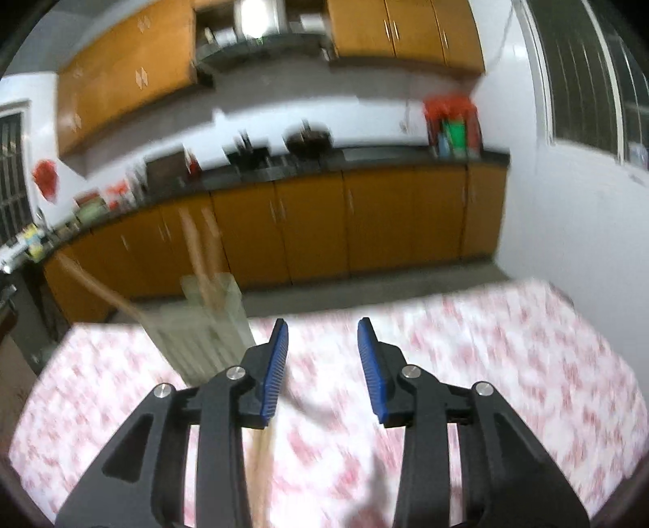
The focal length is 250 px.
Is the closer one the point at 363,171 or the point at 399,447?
the point at 399,447

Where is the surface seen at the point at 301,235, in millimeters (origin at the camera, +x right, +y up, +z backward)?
(-127, 175, -1458)

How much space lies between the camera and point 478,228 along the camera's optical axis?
149.2cm

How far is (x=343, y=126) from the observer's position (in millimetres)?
1670

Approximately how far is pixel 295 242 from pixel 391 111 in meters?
1.269

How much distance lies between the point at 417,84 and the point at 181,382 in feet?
7.346

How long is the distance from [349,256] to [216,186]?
2.978ft

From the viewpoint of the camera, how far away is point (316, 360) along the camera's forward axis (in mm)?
355

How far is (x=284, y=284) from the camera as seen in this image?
1629mm

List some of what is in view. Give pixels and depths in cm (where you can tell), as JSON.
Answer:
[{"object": "white wall", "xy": [568, 228]}, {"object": "wooden stick", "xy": [262, 467], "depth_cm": 20.7}, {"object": "holder", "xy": [203, 337], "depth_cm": 25.7}]

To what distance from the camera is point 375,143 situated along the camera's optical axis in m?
1.736

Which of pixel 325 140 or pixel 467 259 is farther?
pixel 467 259

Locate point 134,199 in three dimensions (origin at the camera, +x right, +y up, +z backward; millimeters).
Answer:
(-1604, 561, -1626)

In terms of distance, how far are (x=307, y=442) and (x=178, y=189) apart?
1.676m

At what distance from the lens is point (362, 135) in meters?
1.705

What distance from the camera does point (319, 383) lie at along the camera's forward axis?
318mm

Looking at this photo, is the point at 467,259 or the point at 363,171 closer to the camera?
the point at 363,171

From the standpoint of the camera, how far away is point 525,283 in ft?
1.459
